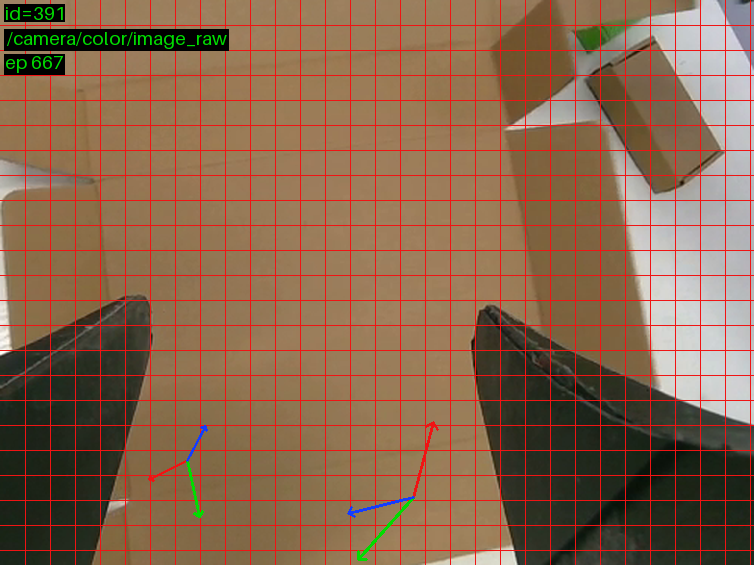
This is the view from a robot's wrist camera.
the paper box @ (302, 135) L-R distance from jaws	left: 1.4 centimetres
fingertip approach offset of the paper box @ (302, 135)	19.5 centimetres
